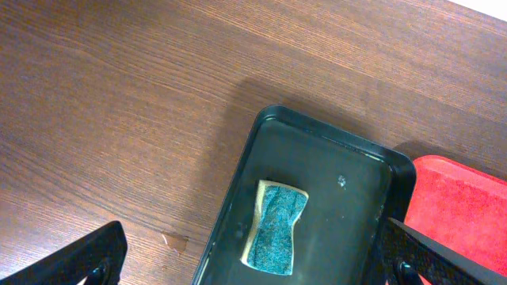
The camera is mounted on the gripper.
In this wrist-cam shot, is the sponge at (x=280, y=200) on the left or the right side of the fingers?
right
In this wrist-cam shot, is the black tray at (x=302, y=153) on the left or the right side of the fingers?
right
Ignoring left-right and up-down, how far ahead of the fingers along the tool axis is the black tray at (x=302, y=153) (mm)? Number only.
206
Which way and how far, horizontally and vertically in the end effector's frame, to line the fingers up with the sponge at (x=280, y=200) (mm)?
right: 29, down: 106
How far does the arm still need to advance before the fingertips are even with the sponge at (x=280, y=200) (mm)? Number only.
152
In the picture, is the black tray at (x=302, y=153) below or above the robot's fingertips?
above
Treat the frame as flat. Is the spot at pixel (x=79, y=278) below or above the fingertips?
below
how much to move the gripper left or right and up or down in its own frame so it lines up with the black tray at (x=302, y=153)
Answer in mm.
right: 59, down: 78
